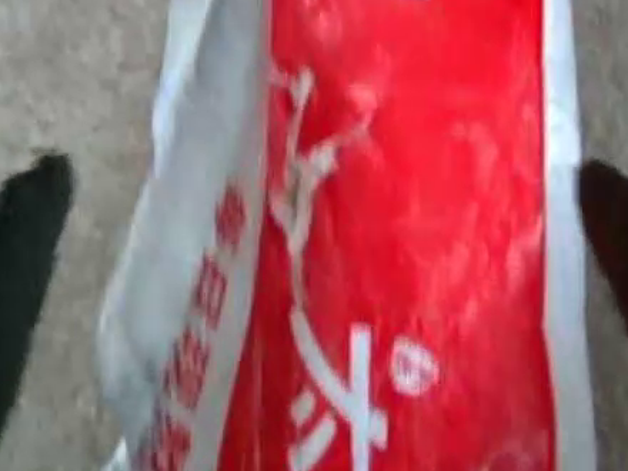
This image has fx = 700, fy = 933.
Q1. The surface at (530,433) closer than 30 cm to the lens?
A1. yes

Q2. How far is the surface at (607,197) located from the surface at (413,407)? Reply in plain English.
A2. Between the surface at (607,197) and the surface at (413,407), the distance is 4.7 cm.

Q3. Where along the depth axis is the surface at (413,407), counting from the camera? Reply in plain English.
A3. The surface at (413,407) lies at roughly 14.1 cm from the camera.

